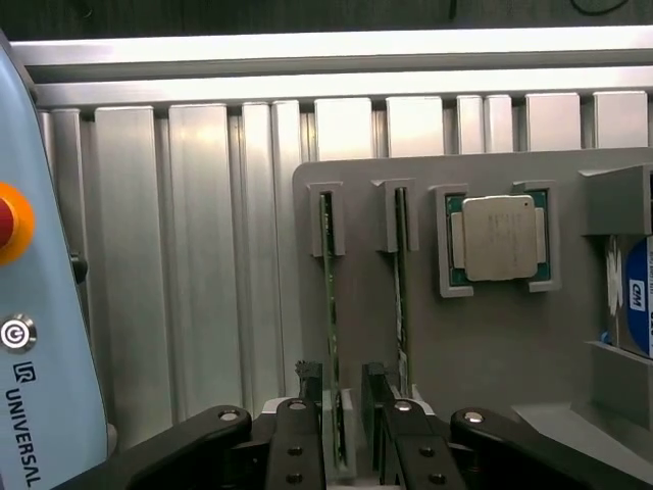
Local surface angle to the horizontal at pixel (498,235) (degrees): 0
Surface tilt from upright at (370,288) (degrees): 89
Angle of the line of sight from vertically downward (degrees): 2
